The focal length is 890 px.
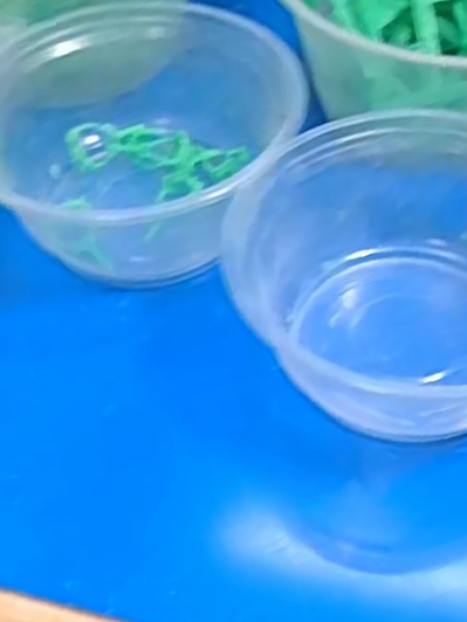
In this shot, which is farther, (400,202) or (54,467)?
(400,202)

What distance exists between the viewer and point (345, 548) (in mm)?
298

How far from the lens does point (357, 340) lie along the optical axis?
347mm

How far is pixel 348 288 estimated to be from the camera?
0.360 m

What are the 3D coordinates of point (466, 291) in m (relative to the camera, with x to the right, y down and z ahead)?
(0.094, -0.007, 0.357)

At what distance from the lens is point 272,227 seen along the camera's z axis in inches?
13.50

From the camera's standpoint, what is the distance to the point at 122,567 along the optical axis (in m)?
0.294

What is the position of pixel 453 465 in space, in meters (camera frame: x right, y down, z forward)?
(0.079, 0.056, 0.314)

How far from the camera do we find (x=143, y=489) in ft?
1.033

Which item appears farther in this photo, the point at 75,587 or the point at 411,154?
the point at 411,154

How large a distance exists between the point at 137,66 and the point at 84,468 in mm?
196

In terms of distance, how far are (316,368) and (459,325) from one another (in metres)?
0.060

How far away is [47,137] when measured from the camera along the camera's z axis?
416mm

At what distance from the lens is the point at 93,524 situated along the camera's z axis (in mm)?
308

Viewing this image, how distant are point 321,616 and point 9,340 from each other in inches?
6.72

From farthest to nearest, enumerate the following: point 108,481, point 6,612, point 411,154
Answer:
point 411,154, point 108,481, point 6,612

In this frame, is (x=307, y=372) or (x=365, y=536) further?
(x=307, y=372)

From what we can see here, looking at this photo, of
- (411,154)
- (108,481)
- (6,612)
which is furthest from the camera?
(411,154)

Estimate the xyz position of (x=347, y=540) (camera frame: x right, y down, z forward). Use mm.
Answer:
(39, 80, 300)

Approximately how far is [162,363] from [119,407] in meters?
0.024

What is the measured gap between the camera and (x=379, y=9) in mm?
398

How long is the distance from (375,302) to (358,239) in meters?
0.032

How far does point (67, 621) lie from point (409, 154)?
0.215 m
